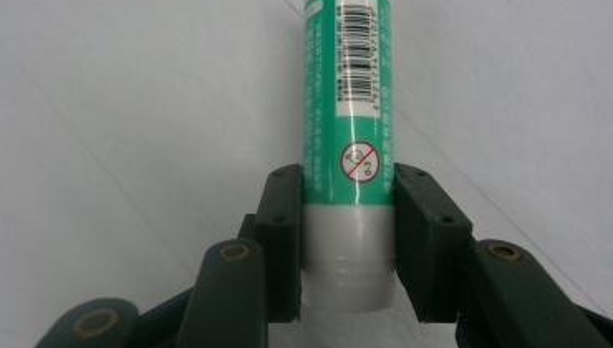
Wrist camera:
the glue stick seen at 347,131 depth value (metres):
0.075
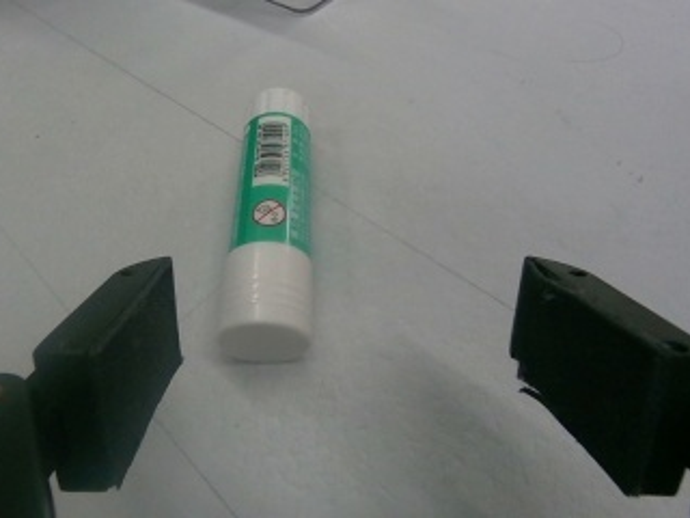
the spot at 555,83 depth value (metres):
0.201
